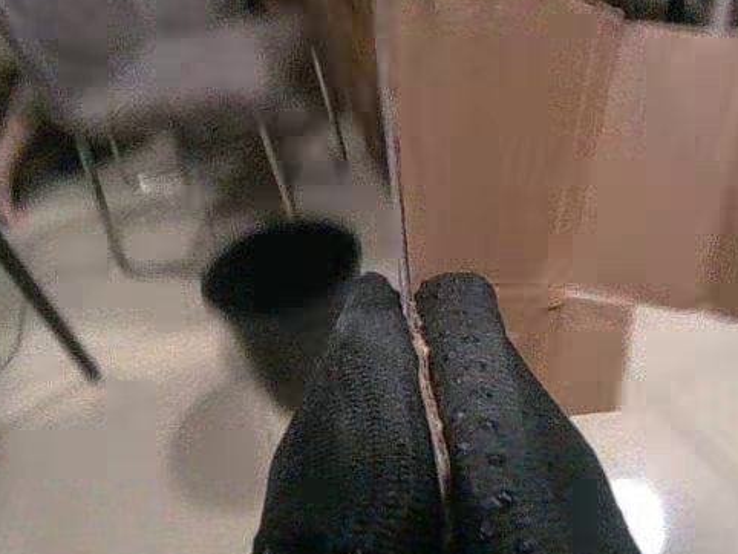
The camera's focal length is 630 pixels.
Compared to the spot at pixel 561,136, how much farther from the lens is the spot at pixel 251,117 in cm?

~84.2 centimetres

the camera and the spot at pixel 242,81 less than 190 centimetres apart? (yes/no)

yes

Which of these is closer to the viewer: the spot at pixel 487,291 or the spot at pixel 499,78?

the spot at pixel 487,291

Along the viewing direction, how far away is the spot at pixel 720,164 in cm?

~18.4 centimetres

Depth to the spot at pixel 597,156, please. Give it in cm.

~18.7 centimetres

How far are the spot at pixel 597,156 and the spot at pixel 720,164 from each other in cm?

~3.6 centimetres

